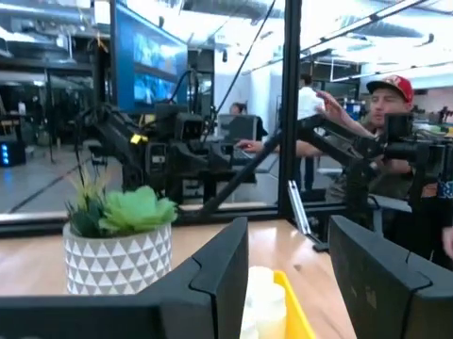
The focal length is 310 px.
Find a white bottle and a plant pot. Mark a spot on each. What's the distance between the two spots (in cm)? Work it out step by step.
White bottle: at (269, 307), depth ≈ 33.7 cm
Plant pot: at (116, 265), depth ≈ 35.3 cm
Gap in the image plane ≈ 18.2 cm
Depth gap = 35.3 - 33.7 = 1.6 cm
Total distance = √(gap in the image plane² + depth gap²) = √(18.2² + 1.6²) = 18.3 cm
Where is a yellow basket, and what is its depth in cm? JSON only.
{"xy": [296, 318], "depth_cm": 33.4}
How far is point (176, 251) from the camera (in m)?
0.61
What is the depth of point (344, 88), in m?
4.66
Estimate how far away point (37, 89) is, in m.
4.62
